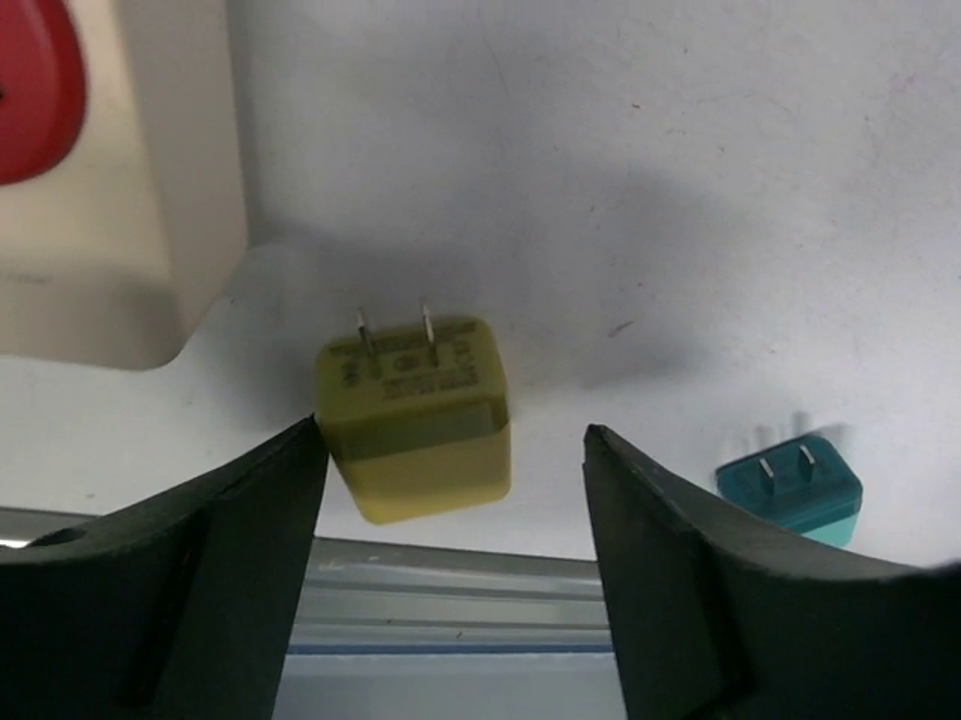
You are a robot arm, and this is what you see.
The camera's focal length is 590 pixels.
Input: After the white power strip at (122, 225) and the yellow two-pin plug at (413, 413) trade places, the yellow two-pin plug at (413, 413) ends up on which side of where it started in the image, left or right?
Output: left
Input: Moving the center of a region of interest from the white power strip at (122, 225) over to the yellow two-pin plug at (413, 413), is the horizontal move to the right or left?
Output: right
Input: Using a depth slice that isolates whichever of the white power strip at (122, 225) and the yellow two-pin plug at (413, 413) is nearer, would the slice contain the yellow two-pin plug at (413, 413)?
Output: no
